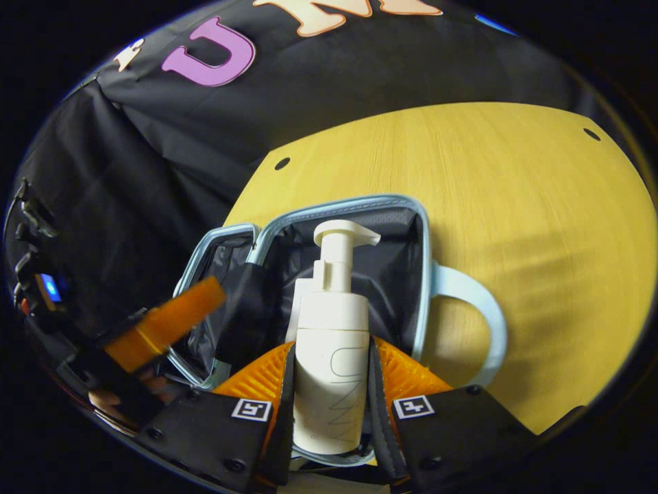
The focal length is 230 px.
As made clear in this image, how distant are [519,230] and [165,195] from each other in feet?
3.80

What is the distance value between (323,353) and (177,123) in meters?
0.97

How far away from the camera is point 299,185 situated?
49.2cm

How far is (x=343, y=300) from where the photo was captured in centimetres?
12.5

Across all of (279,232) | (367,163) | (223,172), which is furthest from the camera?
(223,172)

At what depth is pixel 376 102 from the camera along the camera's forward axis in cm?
47.1

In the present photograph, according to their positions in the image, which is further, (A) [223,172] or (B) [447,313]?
(A) [223,172]

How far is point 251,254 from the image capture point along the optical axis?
30.5cm

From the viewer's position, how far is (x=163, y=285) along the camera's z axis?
33.43 inches

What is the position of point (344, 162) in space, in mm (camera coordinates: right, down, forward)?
(33, -208, 451)

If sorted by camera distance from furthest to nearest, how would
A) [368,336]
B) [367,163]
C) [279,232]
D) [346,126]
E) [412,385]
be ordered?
1. [346,126]
2. [367,163]
3. [279,232]
4. [368,336]
5. [412,385]

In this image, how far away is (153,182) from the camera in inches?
27.97

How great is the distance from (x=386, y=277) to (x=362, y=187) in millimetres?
207

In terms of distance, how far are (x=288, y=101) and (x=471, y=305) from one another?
0.69 metres

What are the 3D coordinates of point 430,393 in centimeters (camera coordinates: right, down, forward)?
(4.5, 7.3, 6.9)

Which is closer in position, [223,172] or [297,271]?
[297,271]

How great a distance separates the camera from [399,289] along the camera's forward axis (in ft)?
0.76

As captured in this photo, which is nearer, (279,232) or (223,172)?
(279,232)

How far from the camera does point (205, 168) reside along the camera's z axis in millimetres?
832

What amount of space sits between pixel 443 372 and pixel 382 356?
12.9 centimetres

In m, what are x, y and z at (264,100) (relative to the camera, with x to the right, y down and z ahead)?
(-0.192, -0.499, 0.503)

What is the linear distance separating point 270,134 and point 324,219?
0.57m

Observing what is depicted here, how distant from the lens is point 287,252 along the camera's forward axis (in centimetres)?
34.3
